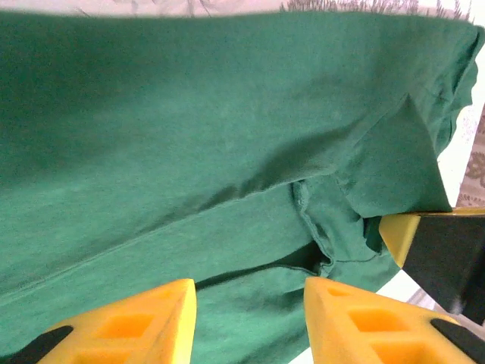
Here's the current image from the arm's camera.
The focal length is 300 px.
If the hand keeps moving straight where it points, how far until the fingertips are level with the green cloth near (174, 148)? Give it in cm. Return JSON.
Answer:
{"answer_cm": 6.3}
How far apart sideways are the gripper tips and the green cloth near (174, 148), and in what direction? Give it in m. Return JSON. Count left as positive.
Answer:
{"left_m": 0.035}
